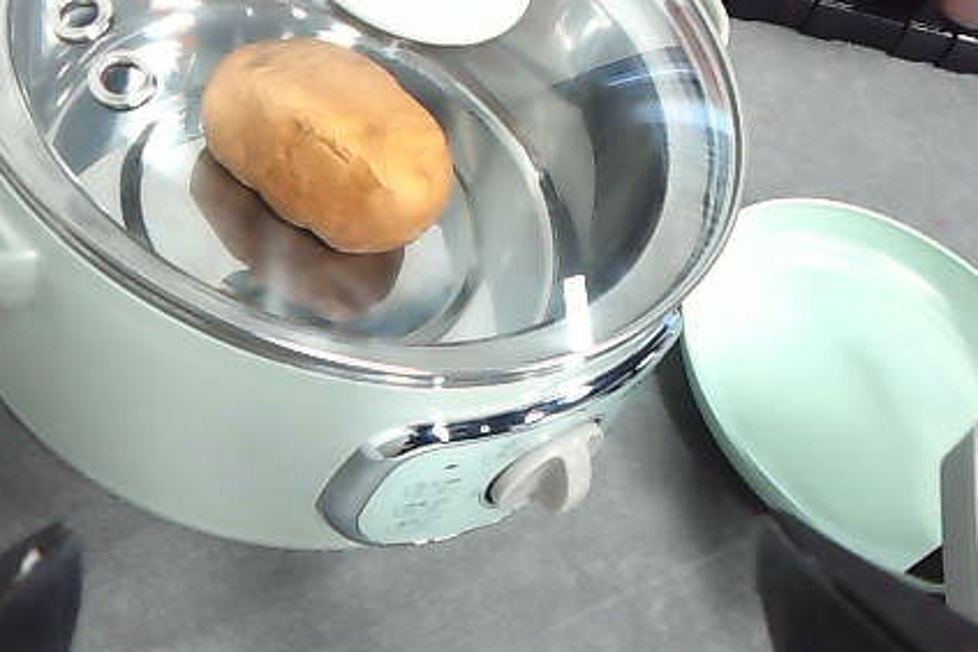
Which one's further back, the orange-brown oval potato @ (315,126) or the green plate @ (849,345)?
The green plate.
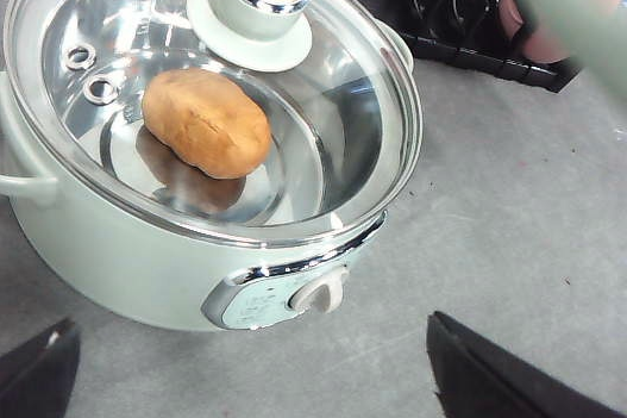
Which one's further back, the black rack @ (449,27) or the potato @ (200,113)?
The black rack.
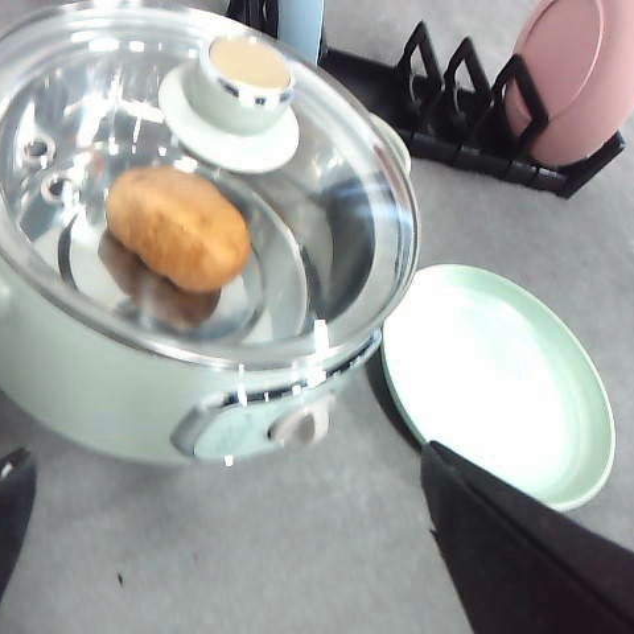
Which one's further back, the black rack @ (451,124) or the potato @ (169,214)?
The black rack.
